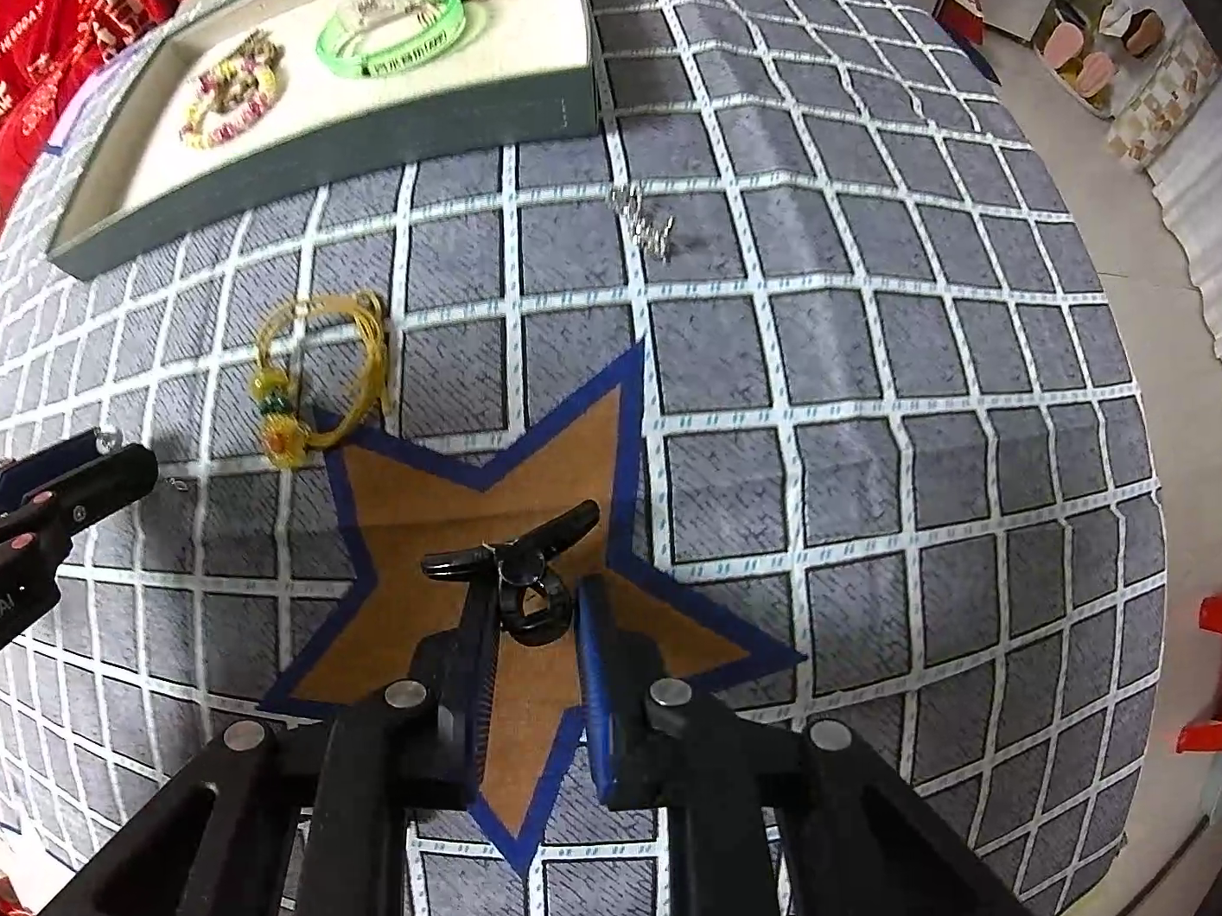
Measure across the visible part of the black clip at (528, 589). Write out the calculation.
Physical span ≈ 2.5 cm
Opposite edges: (511, 540), (547, 642)
Apparent span = √((547 − 511)² + (642 − 540)²) = 108 px
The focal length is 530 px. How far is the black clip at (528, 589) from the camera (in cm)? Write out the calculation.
Distance = focal length × physical span ÷ apparent span = 530 × 2.5 ÷ 108 = 12.3 cm
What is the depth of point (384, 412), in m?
0.159
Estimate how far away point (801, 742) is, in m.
0.061
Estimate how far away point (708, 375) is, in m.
0.148
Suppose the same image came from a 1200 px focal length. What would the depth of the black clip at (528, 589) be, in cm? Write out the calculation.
Distance = focal length × physical span ÷ apparent span = 1200 × 2.5 ÷ 108 = 27.8 cm
